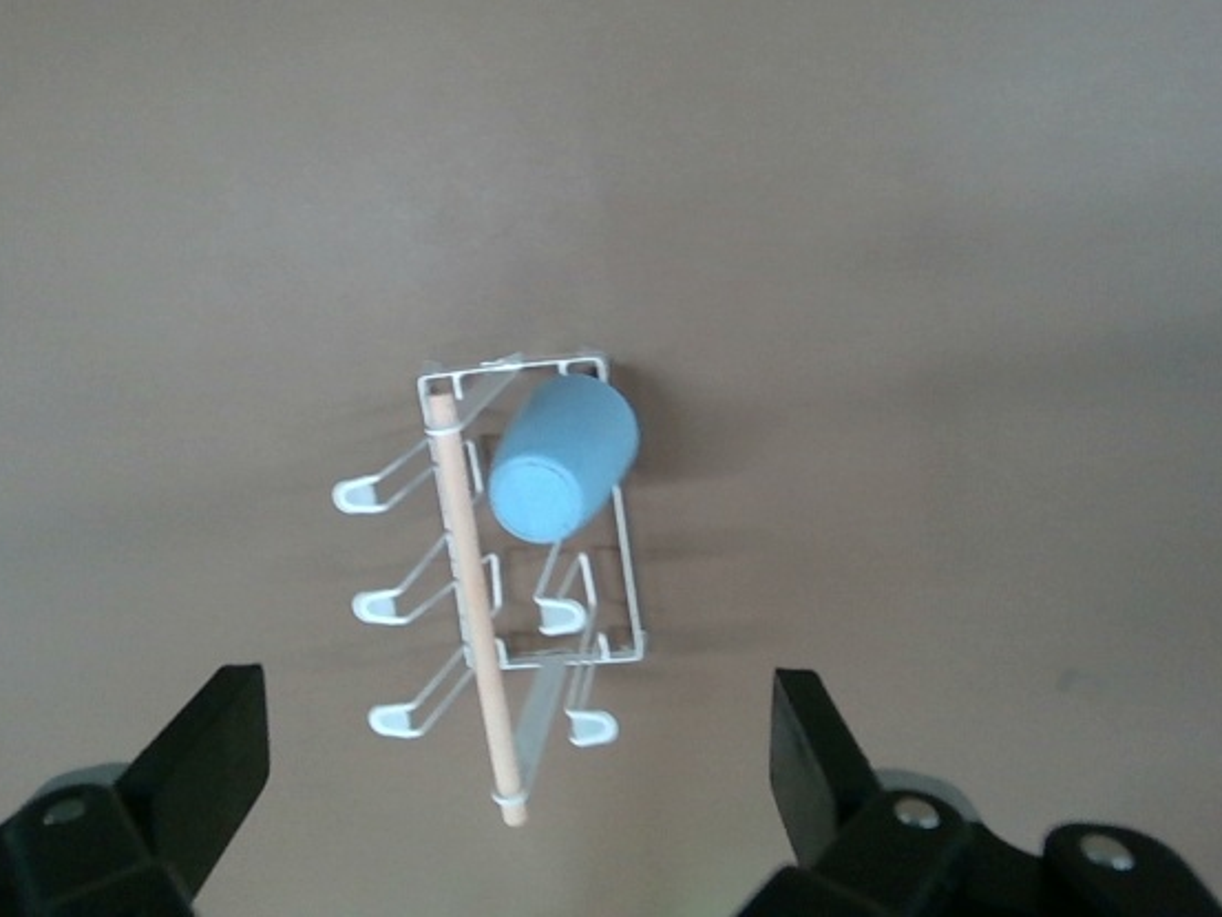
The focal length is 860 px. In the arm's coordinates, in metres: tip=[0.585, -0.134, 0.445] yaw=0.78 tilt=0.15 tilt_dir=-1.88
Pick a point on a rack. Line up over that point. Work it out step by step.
Rack: pixel (473, 573)
Where the gripper would land: (644, 384)
Offset right in the picture ≈ -0.081 m
Offset up in the picture ≈ -0.075 m
Picture right, in the arm's axes = (cos(yaw), sin(yaw)) = (cos(0.78), sin(0.78)) = (0.711, 0.703)
Picture up, in the arm's axes = (-sin(yaw), cos(yaw)) = (-0.703, 0.711)
Move = offset right × picture right + offset up × picture up = -0.081 × (0.711, 0.703) + (-0.075) × (-0.703, 0.711) = (-0.005, -0.110) m
Goal = tip + move = (0.585, -0.134) + (-0.005, -0.110) = (0.580, -0.244) m
Length of the move = √((-0.005)² + (-0.110)²) = 0.110 m
Lined up before moving (within 0.02 m)? 0.110 ≥ 0.02, so no
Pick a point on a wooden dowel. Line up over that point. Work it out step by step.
Wooden dowel: pixel (456, 491)
Where the gripper would land: (644, 384)
Offset right in the picture ≈ -0.088 m
Offset up in the picture ≈ -0.029 m
Picture right, in the arm's axes = (cos(yaw), sin(yaw)) = (cos(0.78), sin(0.78)) = (0.711, 0.703)
Picture up, in the arm's axes = (-sin(yaw), cos(yaw)) = (-0.703, 0.711)
Move = offset right × picture right + offset up × picture up = -0.088 × (0.711, 0.703) + (-0.029) × (-0.703, 0.711) = (-0.042, -0.082) m
Goal = tip + move = (0.585, -0.134) + (-0.042, -0.082) = (0.543, -0.216) m
Length of the move = √((-0.042)² + (-0.082)²) = 0.092 m
Lined up before moving (within 0.02 m)? 0.092 ≥ 0.02, so no
